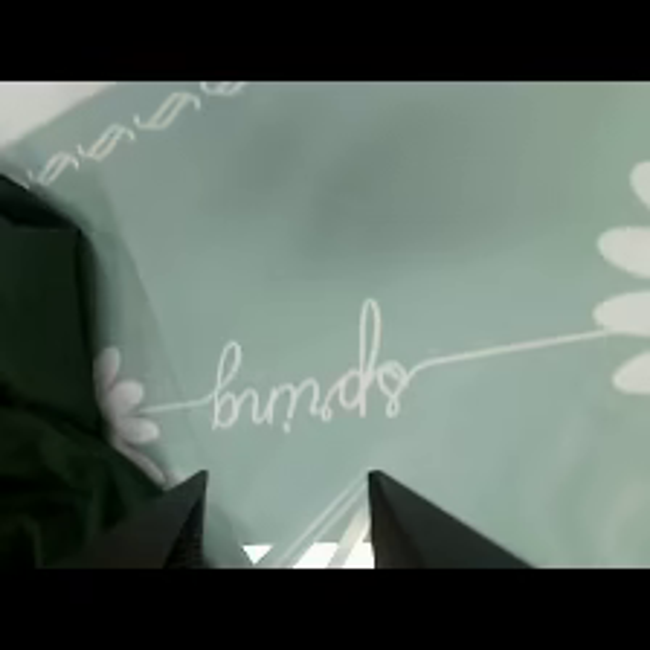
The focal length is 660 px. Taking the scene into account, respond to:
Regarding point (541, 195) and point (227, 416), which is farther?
point (227, 416)

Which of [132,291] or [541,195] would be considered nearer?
[541,195]

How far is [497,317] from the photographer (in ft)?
0.74

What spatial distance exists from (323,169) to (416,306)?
59 mm

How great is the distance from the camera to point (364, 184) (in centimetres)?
23.1

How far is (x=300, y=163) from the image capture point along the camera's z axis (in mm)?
240

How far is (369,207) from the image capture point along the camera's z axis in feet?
0.76

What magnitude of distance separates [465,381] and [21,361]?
0.670 feet

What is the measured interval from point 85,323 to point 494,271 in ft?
0.65

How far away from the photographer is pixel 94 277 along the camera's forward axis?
0.31m

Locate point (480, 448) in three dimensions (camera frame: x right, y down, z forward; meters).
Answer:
(0.073, 0.032, 0.245)

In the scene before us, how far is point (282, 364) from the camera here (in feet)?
0.90

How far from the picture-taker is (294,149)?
0.24 m

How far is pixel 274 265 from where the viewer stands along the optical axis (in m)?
0.26

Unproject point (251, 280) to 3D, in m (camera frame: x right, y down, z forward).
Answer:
(-0.013, -0.033, 0.268)

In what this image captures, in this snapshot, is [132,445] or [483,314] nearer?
[483,314]

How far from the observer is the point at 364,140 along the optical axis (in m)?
0.23

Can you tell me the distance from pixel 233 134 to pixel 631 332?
15.3 cm

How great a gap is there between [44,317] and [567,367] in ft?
0.74

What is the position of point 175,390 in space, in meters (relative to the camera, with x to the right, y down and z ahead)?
(-0.050, 0.014, 0.311)

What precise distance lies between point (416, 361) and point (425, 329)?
0.043ft
